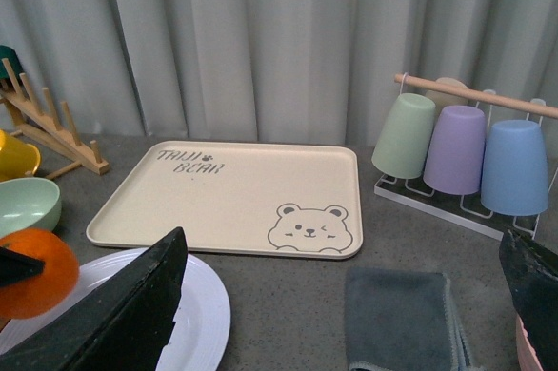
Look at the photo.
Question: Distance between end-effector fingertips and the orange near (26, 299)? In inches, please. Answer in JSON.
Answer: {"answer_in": 13.9}

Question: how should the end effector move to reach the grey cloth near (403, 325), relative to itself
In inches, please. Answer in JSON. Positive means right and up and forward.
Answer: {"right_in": 3.7, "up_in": -11.2, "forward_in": 6.9}

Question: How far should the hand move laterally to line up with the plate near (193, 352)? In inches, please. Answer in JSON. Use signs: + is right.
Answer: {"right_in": -4.5}

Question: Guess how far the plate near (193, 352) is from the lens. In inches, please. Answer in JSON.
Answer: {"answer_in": 14.2}

